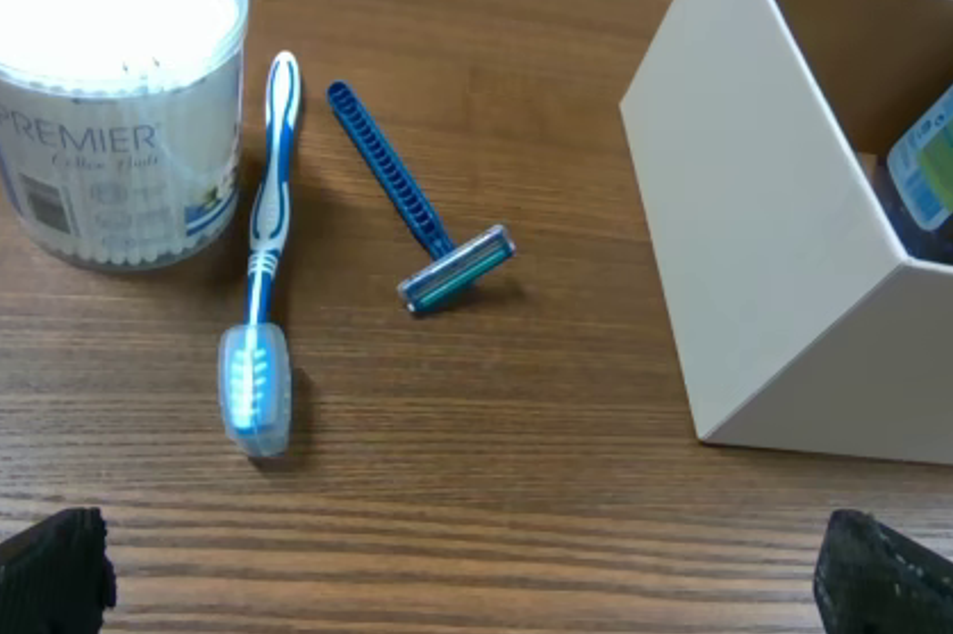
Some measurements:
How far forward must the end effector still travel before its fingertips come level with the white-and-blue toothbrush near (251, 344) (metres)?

~0.113 metres.

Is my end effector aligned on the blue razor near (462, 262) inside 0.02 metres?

No.

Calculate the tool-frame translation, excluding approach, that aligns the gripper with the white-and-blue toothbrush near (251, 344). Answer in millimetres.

Left: 62 millimetres, down: 37 millimetres.

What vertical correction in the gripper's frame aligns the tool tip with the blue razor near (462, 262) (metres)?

Down: 0.035 metres.

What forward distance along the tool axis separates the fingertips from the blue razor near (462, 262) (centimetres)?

~16.7 centimetres.

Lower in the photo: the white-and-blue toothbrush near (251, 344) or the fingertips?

The fingertips.

